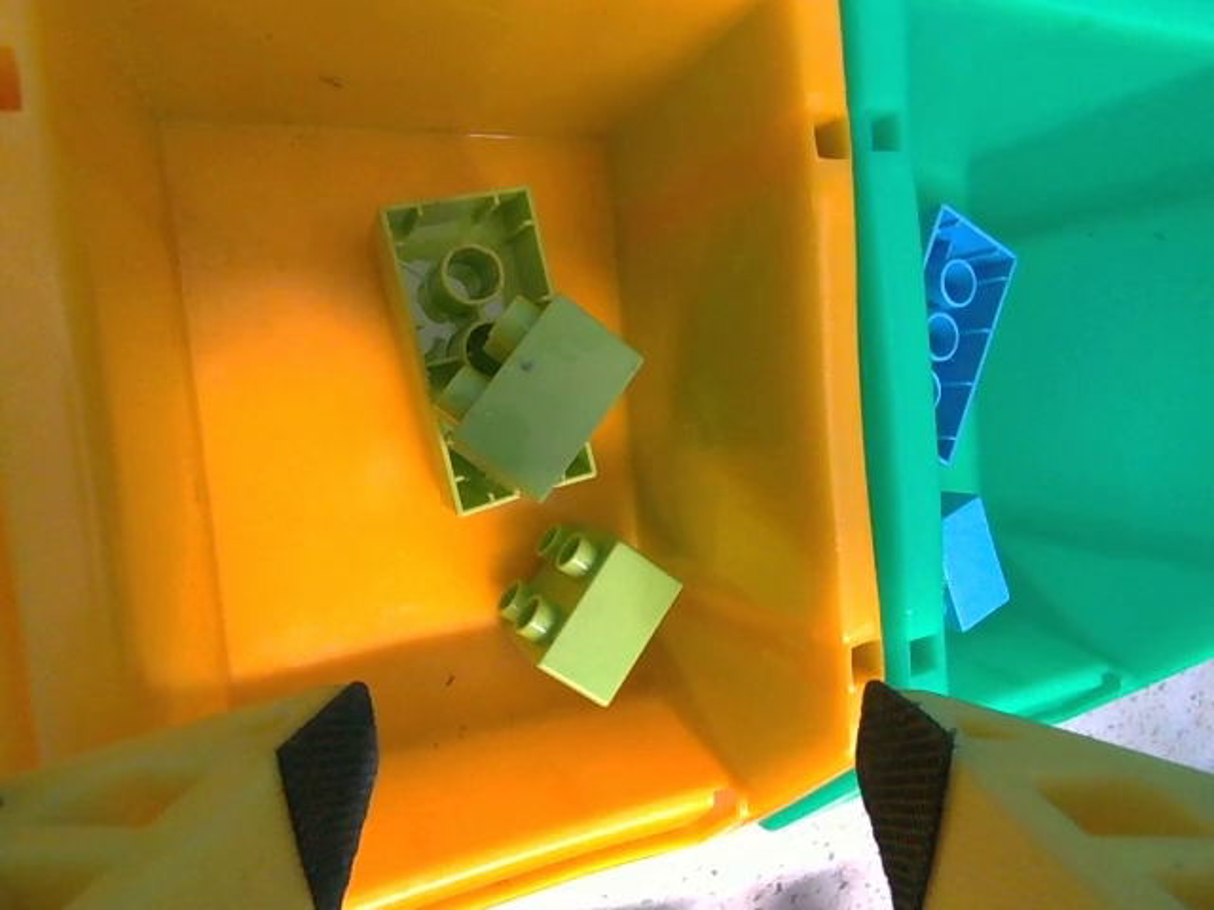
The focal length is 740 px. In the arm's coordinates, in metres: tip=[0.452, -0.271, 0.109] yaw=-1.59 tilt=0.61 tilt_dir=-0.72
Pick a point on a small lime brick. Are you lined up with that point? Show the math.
Small lime brick: pixel (592, 603)
Going straight down, the gripper lands at: (466, 591)
Gap right in the picture ≈ 0.020 m
Gap up in the picture ≈ 0.002 m
Picture right, in the arm's axes = (cos(yaw), sin(yaw)) = (cos(-1.59), sin(-1.59)) = (-0.019, -1.000)
Picture up, in the arm's axes = (-sin(yaw), cos(yaw)) = (1.000, -0.019)
Move = gap right * picture right + gap up * picture up = 0.020 * (-0.019, -1.000) + 0.002 * (1.000, -0.019) = (0.002, -0.020) m
Goal = tip + move = (0.452, -0.271) + (0.002, -0.020) = (0.454, -0.291) m
Length of the move = sqrt(0.002^2 + (-0.020)^2) = 0.02010 m
Lined up (within 0.02 m)? 0.02010 >= 0.02, so no
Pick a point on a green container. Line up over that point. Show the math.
Green container: pixel (1120, 228)
Going straight down, the gripper lands at: (466, 591)
Gap right in the picture ≈ 0.153 m
Gap up in the picture ≈ 0.090 m
Picture right, in the arm's axes = (cos(yaw), sin(yaw)) = (cos(-1.59), sin(-1.59)) = (-0.019, -1.000)
Picture up, in the arm's axes = (-sin(yaw), cos(yaw)) = (1.000, -0.019)
Move = gap right * picture right + gap up * picture up = 0.153 * (-0.019, -1.000) + 0.090 * (1.000, -0.019) = (0.087, -0.155) m
Goal = tip + move = (0.452, -0.271) + (0.087, -0.155) = (0.539, -0.426) m
Length of the move = sqrt(0.087^2 + (-0.155)^2) = 0.178 m
Lined up to begin with (within 0.02 m)? 0.178 >= 0.02, so no
